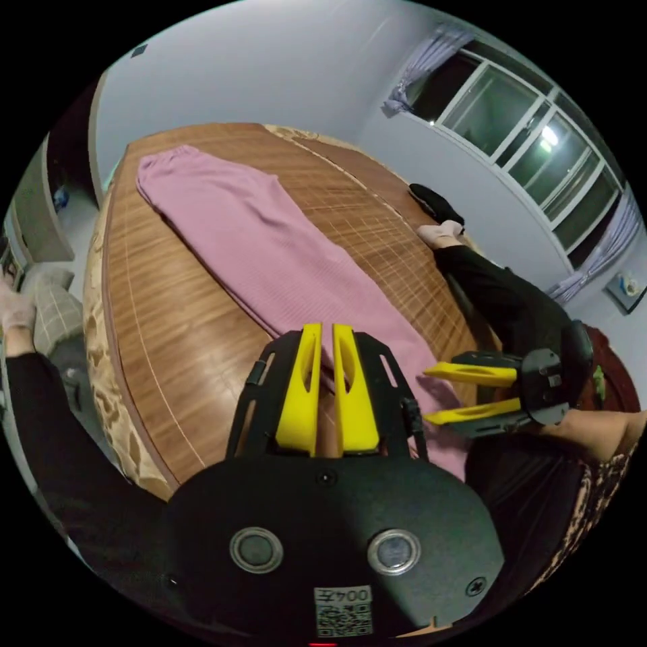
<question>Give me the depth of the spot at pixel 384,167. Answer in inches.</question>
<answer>About 39.1 in</answer>
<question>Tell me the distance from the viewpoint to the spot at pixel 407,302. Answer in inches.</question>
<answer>About 14.4 in</answer>
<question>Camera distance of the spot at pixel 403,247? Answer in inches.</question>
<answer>About 18.4 in</answer>
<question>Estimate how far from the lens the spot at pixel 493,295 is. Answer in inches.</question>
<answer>About 15.0 in</answer>
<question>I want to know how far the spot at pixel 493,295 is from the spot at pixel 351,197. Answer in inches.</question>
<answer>About 19.2 in</answer>
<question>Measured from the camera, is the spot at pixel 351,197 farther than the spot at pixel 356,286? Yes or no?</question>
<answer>Yes</answer>
